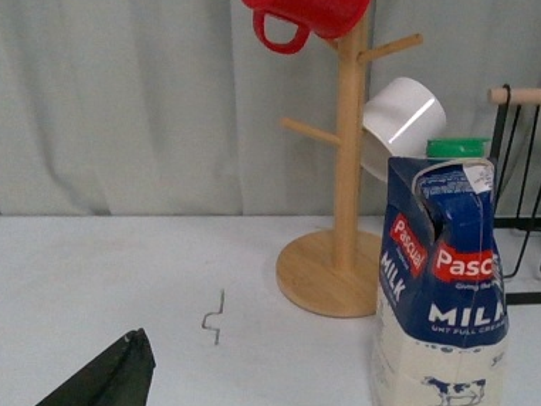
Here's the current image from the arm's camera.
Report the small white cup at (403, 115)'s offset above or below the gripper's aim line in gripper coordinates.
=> Down: 0.091m.
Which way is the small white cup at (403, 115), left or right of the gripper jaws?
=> Right.
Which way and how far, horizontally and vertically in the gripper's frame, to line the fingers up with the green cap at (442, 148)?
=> Right: 0.056m / down: 0.049m.
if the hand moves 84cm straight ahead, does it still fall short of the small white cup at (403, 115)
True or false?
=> False.
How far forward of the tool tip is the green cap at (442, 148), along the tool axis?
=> 0.201m.
